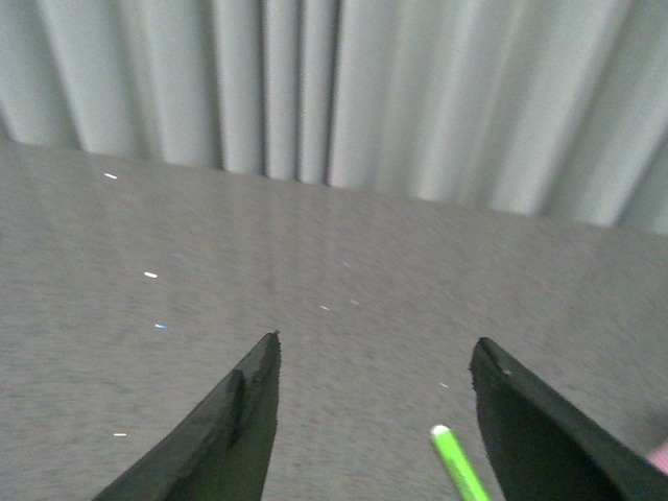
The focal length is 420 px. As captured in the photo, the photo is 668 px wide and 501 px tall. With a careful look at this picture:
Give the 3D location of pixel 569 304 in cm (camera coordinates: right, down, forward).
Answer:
(26.3, 5.3, 46.2)

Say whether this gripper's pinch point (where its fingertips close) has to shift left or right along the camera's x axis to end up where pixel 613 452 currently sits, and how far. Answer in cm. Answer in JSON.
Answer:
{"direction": "right", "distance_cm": 3.5}

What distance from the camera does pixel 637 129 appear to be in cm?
52.8

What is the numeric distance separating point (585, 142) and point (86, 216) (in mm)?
677

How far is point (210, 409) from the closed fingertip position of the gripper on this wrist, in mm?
43

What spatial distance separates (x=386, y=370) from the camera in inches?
14.35

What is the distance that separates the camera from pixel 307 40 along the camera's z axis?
52.3cm

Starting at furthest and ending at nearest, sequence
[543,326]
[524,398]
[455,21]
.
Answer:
[455,21] > [543,326] > [524,398]

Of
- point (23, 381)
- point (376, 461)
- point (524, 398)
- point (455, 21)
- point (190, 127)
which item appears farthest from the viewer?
point (190, 127)

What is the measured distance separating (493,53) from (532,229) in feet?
0.806

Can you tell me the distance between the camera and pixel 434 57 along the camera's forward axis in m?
0.532

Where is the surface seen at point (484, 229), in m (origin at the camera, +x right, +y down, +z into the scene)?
(0.213, -0.039, 0.587)

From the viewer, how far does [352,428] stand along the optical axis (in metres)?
0.315

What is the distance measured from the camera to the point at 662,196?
58.3 cm

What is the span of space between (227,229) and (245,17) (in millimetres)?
274

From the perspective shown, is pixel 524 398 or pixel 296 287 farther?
pixel 296 287

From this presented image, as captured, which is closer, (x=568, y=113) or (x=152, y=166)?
(x=568, y=113)

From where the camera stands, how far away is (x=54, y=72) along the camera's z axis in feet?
2.115

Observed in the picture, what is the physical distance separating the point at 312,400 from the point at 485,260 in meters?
0.300

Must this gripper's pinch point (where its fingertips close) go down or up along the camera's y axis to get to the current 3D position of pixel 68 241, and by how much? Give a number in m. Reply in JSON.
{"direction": "up", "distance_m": 0.039}

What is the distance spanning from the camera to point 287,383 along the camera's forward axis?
1.132 feet

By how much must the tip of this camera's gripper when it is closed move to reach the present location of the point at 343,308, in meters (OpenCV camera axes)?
(0.002, 0.032, 0.324)

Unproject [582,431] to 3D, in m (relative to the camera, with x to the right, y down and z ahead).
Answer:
(0.042, 0.029, 0.069)

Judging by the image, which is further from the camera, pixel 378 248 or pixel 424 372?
pixel 378 248

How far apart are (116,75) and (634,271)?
77.3cm

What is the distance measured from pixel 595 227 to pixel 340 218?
385mm

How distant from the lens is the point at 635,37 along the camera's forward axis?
1.617ft
